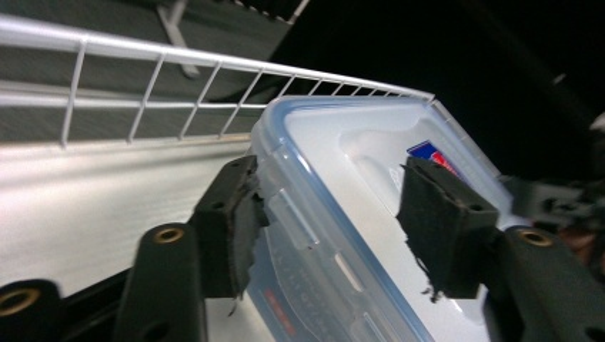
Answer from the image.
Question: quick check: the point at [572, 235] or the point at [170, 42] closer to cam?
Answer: The point at [572, 235].

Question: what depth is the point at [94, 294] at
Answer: Roughly 61 millimetres.

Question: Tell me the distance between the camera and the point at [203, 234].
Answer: Roughly 77 millimetres.

